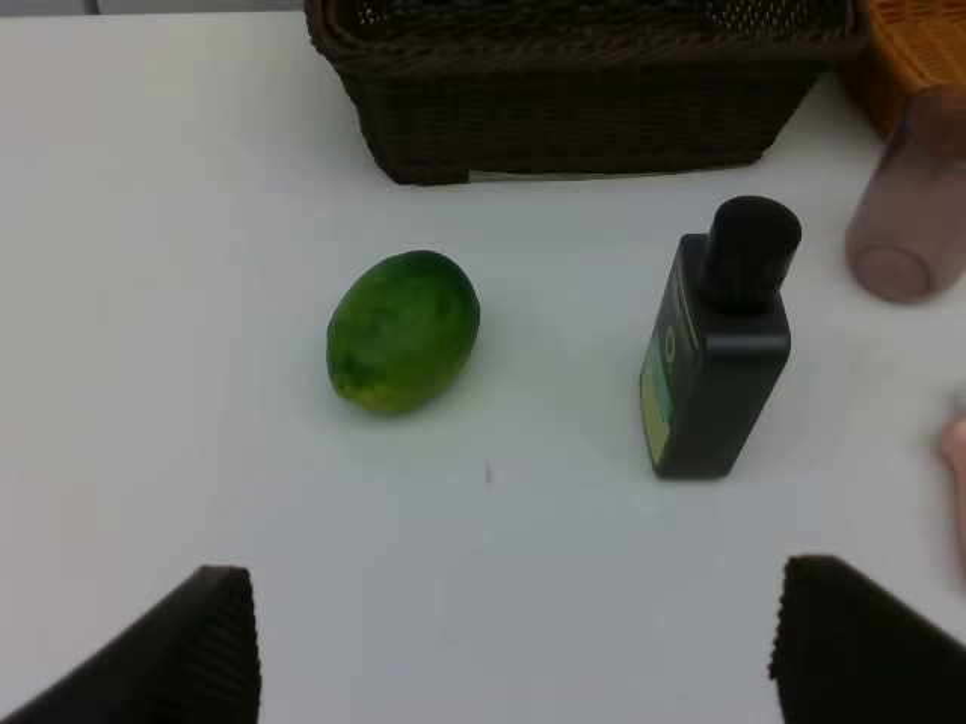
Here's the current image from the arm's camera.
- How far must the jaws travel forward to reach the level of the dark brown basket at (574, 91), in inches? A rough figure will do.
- That'd be 15 inches.
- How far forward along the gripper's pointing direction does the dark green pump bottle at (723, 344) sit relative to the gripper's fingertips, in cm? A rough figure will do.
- 22 centimeters.
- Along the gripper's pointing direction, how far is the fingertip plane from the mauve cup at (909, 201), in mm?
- Roughly 346 millimeters ahead of the tips.
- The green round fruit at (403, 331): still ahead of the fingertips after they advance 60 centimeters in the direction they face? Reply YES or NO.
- NO
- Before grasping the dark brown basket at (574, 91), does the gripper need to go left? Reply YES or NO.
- NO
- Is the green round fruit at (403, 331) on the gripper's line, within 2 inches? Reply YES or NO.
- NO
